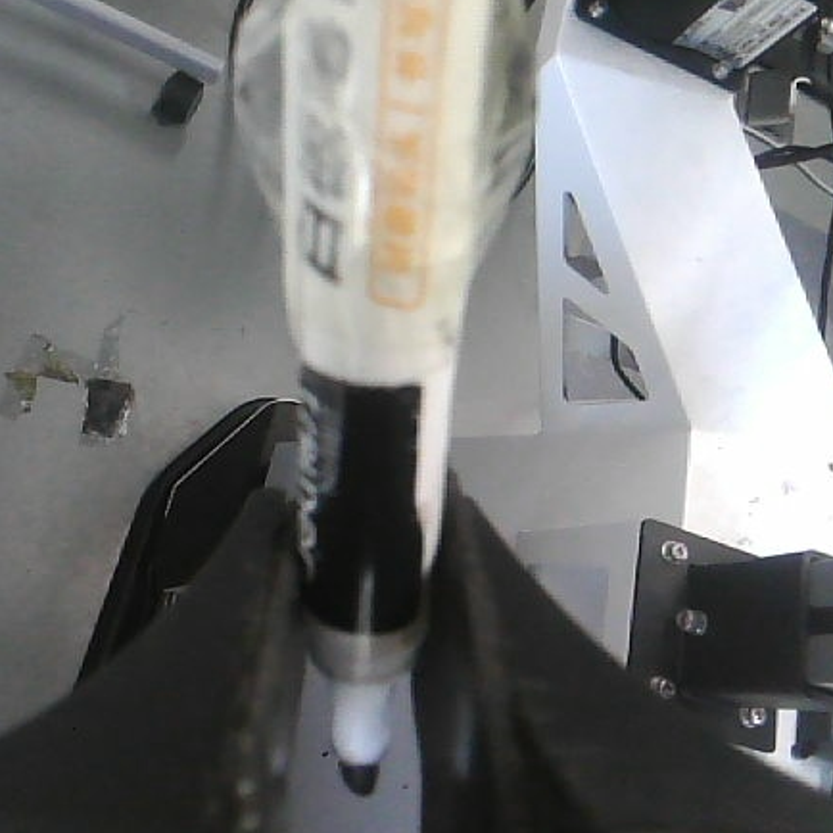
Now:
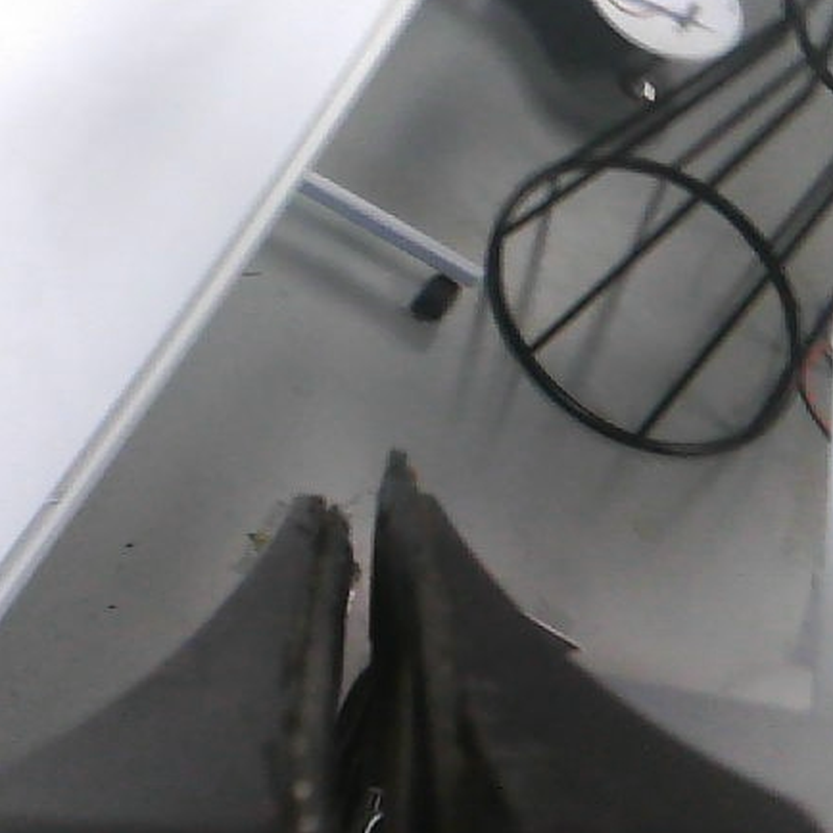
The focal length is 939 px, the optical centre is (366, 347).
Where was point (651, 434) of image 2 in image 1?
hidden
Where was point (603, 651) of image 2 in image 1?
hidden
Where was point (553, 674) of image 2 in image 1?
on the gripper
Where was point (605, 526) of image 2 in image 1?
hidden
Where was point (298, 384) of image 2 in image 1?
[37, 208]
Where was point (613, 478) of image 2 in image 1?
hidden
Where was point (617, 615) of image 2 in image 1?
hidden
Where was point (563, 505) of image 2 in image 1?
hidden
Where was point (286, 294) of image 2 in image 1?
[7, 109]
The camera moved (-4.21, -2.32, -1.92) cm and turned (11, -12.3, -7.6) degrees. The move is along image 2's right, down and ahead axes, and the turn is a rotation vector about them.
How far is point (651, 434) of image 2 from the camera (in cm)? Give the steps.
In image 1: hidden, so can't triangulate
Estimated depth ≈ 128.8 cm
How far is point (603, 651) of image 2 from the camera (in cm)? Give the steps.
In image 1: hidden, so can't triangulate
Estimated depth ≈ 113.3 cm
